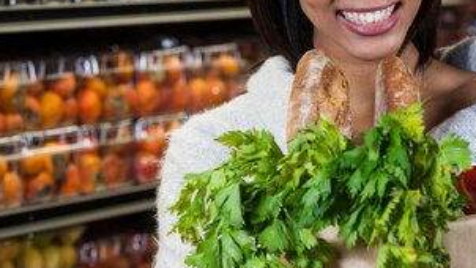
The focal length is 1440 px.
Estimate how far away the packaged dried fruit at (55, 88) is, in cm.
403.1
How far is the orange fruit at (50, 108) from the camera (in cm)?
399.2
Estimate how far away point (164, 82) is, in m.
4.344
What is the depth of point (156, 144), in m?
4.242
